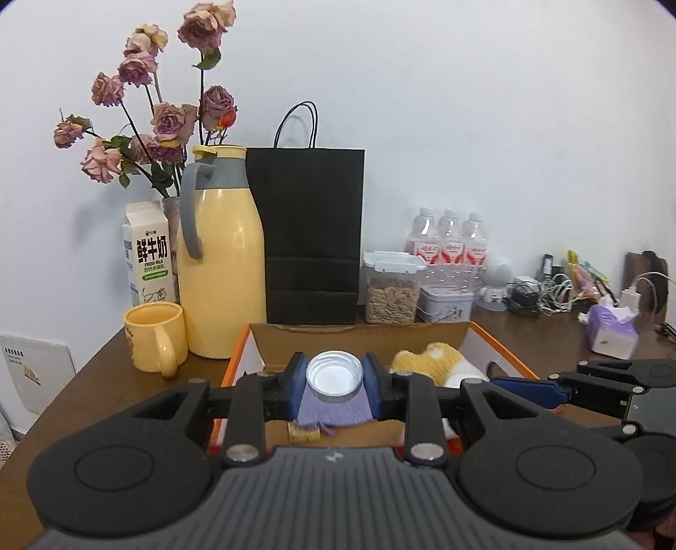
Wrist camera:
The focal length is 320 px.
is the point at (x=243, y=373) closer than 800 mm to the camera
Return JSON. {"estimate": true}
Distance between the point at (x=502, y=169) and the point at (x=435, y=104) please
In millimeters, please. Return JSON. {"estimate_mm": 235}
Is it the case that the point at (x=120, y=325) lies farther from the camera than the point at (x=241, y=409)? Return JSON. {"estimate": true}
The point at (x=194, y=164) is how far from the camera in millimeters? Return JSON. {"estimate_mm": 352}
